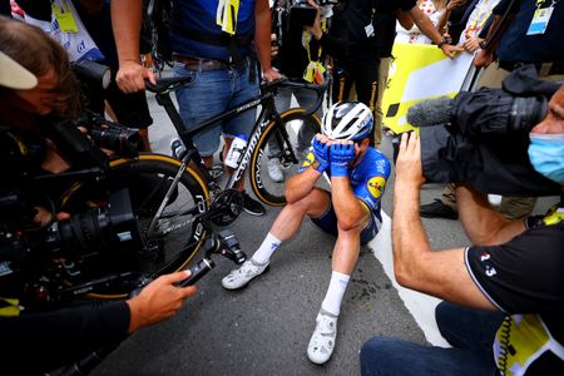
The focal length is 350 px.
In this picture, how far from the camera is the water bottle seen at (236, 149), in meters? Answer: It's about 1.755 m away.
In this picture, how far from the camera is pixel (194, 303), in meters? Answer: It's about 1.533 m away.
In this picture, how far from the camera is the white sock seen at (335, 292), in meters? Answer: It's about 1.409 m away.
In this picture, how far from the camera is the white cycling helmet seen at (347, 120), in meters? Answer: It's about 1.439 m away.
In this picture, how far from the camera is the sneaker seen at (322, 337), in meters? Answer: It's about 1.340 m away.
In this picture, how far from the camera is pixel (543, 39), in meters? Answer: It's about 1.593 m away.
